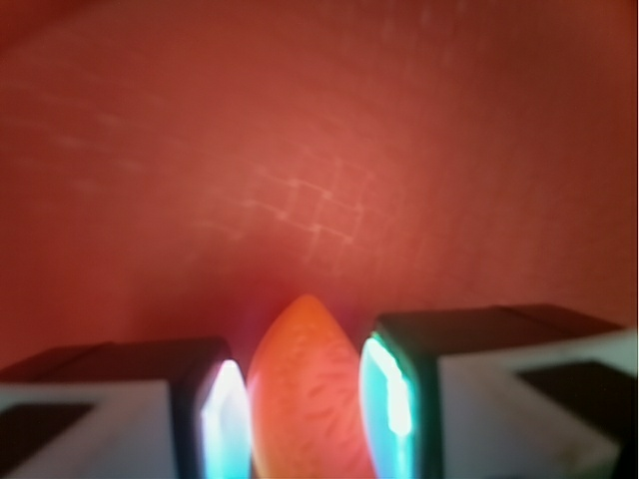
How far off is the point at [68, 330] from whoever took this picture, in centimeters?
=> 7.7 centimeters.
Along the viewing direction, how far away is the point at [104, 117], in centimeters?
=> 7.8 centimeters.
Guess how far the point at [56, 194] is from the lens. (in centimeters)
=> 7.7 centimeters.
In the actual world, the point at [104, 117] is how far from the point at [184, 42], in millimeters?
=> 27 millimeters.
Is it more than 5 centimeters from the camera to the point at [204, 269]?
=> Yep.
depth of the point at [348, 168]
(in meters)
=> 0.085 meters.
